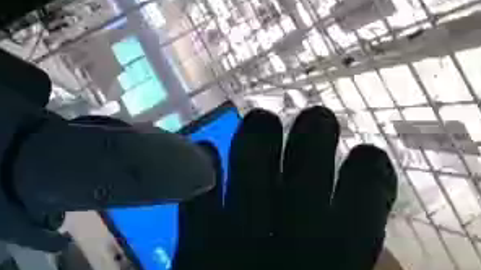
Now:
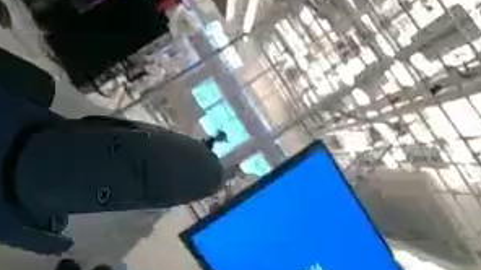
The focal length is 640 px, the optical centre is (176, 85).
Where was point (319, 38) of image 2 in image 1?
[241, 2]
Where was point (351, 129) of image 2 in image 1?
[266, 94]
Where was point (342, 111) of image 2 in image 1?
[258, 76]
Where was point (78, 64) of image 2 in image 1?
out of view
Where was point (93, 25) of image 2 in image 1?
out of view
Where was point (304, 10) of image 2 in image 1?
out of view
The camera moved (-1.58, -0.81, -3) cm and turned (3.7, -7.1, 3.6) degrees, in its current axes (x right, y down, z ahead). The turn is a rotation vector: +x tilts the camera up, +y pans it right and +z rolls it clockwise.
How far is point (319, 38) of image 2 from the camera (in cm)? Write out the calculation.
In image 1: (241, 2)
Lens distortion: small
Corrected for the turn = (241, 2) rotated by (-3.7, 7.1, -3.6) degrees = (318, 36)
Shift in y = 36 − 38 = -2 px, too small to triangulate
Depth ≈ 616.0 cm
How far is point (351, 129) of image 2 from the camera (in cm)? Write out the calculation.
In image 1: (266, 94)
Lens distortion: small
Corrected for the turn = (266, 94) rotated by (-3.7, 7.1, -3.6) degrees = (351, 128)
Shift in y = 128 − 129 = -1 px, too small to triangulate
Depth ≈ 619.4 cm
